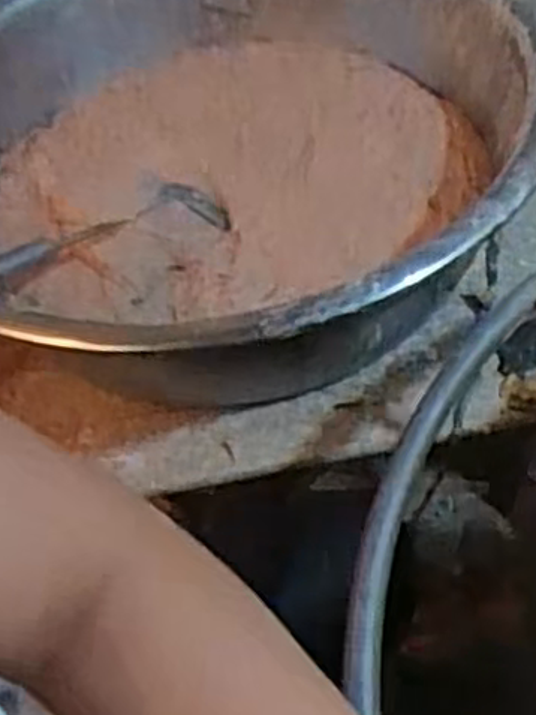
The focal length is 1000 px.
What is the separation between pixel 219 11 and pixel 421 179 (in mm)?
350

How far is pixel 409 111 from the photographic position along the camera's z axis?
1014mm

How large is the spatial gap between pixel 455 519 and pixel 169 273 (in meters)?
0.758

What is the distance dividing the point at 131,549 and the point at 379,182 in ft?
2.167

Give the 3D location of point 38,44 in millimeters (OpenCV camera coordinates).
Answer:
(-246, -339, 1114)

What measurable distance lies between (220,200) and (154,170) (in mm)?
80

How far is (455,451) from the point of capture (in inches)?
59.32

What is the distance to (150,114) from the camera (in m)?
1.051

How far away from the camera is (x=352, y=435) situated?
831 mm

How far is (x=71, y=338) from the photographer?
714 mm

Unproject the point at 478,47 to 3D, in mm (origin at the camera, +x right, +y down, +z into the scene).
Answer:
(211, -309, 979)

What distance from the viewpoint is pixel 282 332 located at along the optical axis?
0.685 meters

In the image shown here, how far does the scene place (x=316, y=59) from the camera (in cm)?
111.3

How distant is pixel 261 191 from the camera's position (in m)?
0.978

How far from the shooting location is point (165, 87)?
3.612 ft

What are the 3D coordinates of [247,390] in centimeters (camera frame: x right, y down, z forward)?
(-1.5, 2.8, 84.6)
